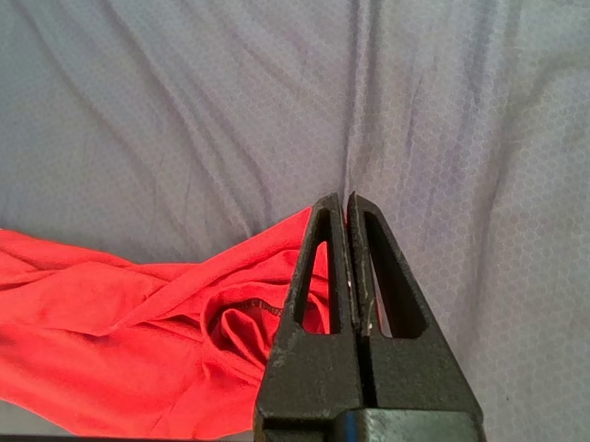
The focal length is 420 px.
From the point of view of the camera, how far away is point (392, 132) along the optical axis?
14.00 inches

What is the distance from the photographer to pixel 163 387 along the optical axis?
0.323 m

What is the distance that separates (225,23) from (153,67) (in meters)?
0.084

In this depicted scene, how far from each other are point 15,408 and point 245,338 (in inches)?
9.67

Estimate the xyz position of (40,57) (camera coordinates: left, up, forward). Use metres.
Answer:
(0.275, 0.176, 0.456)

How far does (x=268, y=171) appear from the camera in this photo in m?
0.374

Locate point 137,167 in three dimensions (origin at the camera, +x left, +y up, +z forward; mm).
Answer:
(150, 51, 401)

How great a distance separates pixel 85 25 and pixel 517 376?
0.523 metres

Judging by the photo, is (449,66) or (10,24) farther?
(10,24)

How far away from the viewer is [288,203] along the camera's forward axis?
365 millimetres

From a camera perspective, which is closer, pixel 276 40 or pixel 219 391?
pixel 219 391

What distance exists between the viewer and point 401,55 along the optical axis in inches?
14.53

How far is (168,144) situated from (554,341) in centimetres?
36.0

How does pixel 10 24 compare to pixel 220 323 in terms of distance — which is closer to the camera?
pixel 220 323

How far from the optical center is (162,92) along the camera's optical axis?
41.1 centimetres

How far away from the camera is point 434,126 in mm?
351

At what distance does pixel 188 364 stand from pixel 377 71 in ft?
0.961

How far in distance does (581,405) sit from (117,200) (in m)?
0.409

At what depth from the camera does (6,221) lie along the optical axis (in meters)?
0.419

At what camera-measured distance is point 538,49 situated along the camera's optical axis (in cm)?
35.3

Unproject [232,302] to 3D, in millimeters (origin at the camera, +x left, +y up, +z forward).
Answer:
(47, -61, 316)
